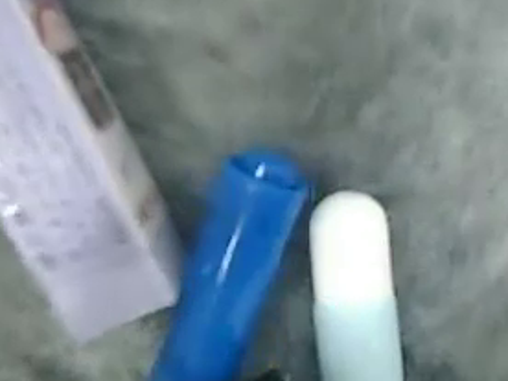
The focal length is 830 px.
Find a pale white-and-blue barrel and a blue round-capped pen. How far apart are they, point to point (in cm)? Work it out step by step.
Pale white-and-blue barrel: pixel (357, 361), depth ≈ 11.9 cm
Blue round-capped pen: pixel (223, 278), depth ≈ 11.3 cm
Difference across the image ≈ 2.2 cm
Depth difference = 11.9 - 11.3 = 0.6 cm
Straight-line distance = √(difference across the image² + depth difference²) = √(2.2² + 0.6²) = 2.3 cm
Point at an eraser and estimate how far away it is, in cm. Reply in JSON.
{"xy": [8, 105], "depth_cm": 10.0}
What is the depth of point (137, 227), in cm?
10.8
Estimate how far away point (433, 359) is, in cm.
13.0
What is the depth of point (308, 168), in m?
0.122
